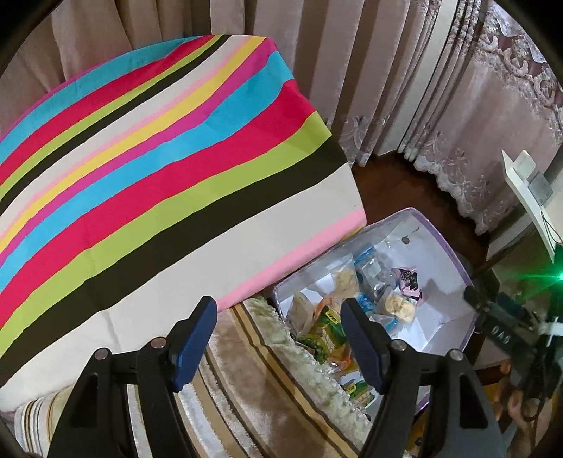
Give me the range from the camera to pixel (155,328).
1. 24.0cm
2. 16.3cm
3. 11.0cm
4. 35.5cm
2
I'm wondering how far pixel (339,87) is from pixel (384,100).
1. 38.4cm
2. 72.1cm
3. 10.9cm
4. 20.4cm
1
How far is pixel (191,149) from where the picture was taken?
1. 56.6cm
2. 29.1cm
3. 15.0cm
2
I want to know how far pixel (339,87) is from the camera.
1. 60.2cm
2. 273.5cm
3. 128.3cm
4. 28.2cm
1
